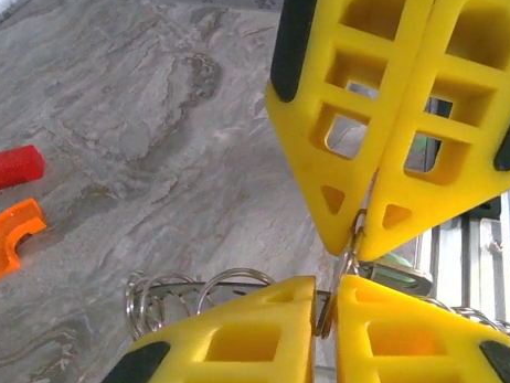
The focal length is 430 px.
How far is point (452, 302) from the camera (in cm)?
38.8
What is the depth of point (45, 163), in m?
0.508
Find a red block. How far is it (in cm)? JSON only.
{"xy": [0, 170], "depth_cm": 46.9}
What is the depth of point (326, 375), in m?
0.348
